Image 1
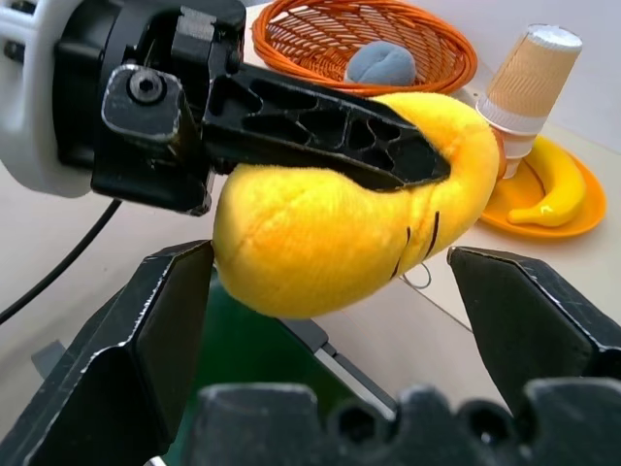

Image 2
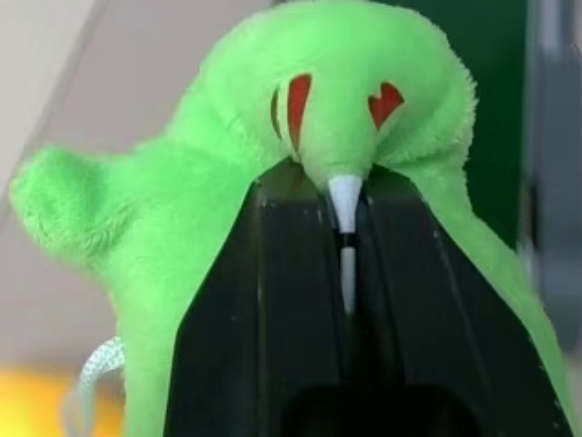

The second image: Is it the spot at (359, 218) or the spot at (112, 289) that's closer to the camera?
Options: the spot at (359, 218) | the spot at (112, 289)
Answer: the spot at (359, 218)
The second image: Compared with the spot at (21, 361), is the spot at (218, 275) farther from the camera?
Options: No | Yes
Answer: No
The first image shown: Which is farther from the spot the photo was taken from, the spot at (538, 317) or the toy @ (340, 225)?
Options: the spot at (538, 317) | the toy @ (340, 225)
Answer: the toy @ (340, 225)
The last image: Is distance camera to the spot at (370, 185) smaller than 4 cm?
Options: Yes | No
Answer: No
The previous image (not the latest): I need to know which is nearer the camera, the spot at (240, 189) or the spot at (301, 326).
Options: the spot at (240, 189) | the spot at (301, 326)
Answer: the spot at (240, 189)
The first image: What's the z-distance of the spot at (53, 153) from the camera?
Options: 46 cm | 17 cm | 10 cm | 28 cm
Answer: 10 cm
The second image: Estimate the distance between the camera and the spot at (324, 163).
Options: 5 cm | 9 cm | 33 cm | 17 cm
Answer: 9 cm
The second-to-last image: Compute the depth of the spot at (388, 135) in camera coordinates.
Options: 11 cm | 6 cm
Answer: 11 cm
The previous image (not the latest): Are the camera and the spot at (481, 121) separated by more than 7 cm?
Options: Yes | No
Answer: Yes
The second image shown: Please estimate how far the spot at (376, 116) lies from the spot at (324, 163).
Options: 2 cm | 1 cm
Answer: 1 cm
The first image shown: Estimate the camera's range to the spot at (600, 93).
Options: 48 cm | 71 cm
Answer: 48 cm
